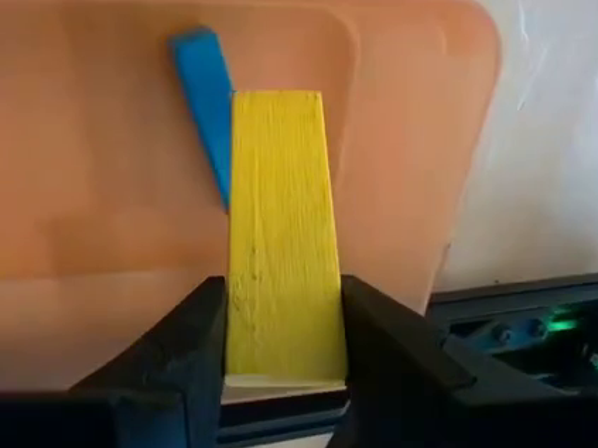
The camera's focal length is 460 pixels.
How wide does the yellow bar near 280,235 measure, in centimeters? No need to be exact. Best guess: 2 cm.
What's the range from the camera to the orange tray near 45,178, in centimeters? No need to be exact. About 17 cm from the camera.
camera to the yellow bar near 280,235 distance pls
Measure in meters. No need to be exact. Approximately 0.10 m.
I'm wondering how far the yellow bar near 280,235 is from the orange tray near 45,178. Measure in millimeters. The distance is about 111 mm.
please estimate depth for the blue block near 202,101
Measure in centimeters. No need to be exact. Close to 16 cm.
